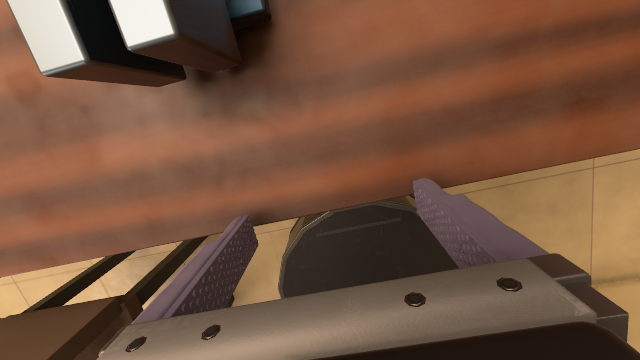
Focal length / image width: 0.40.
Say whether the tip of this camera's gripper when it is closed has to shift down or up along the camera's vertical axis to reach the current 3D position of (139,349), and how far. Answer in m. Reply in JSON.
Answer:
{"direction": "down", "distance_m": 0.019}

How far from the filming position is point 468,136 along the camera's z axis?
176mm

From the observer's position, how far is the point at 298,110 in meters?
0.18

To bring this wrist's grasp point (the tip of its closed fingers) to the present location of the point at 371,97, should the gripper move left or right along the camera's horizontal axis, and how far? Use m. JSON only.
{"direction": "right", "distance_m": 0.024}

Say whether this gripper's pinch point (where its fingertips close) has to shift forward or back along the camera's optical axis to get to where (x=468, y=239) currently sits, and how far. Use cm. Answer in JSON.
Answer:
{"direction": "back", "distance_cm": 8.1}

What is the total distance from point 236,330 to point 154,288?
86.7cm

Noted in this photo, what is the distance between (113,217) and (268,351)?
0.21m

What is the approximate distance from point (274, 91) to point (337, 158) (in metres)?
0.06

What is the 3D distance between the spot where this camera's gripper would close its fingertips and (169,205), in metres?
0.12

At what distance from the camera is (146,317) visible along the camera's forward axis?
0.10 metres

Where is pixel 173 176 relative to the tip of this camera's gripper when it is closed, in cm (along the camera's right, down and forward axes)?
(-11.3, -2.6, 0.9)

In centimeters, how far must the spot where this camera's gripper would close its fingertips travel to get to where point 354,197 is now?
2.1

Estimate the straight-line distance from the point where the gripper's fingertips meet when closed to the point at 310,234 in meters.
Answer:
0.64

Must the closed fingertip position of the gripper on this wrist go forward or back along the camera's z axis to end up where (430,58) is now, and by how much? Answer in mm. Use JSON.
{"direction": "back", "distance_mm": 19}

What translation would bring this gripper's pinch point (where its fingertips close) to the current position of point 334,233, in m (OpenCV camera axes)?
(0.035, 0.135, 0.619)

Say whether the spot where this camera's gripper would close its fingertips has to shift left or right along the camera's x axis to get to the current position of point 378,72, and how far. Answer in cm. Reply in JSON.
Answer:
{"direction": "right", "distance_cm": 2.8}

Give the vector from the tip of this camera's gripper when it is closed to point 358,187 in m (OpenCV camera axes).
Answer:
(0.019, -0.018, 0.005)

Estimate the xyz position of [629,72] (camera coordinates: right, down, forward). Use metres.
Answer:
(0.184, -0.064, 0.162)

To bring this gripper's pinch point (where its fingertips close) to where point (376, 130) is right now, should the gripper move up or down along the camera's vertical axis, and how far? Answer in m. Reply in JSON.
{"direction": "up", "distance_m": 0.056}

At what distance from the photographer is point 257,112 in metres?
0.18
